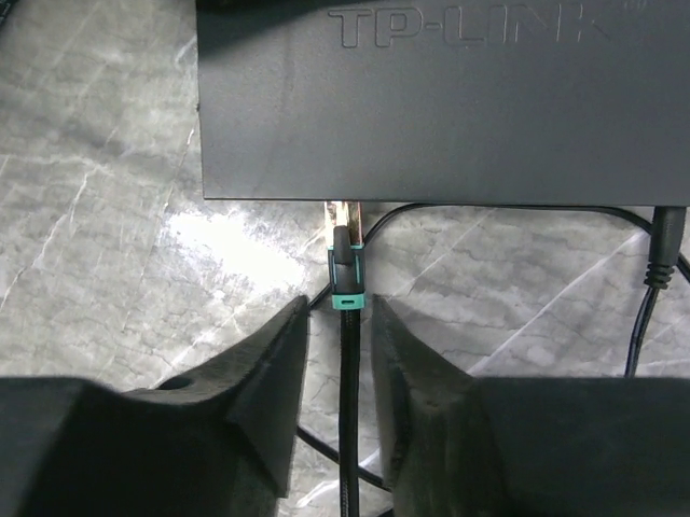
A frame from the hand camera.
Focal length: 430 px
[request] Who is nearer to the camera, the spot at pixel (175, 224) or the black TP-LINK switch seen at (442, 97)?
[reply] That would be the black TP-LINK switch seen at (442, 97).
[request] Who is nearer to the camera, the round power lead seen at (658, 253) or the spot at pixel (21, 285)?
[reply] That would be the round power lead seen at (658, 253).
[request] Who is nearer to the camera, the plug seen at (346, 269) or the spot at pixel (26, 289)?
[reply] That would be the plug seen at (346, 269).
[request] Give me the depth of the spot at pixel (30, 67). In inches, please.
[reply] 6.2 in, roughly.
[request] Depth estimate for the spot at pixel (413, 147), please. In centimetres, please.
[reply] 12.6 cm or so.
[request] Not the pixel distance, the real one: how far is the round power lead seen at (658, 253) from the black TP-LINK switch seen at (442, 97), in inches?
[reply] Roughly 3.4 in.
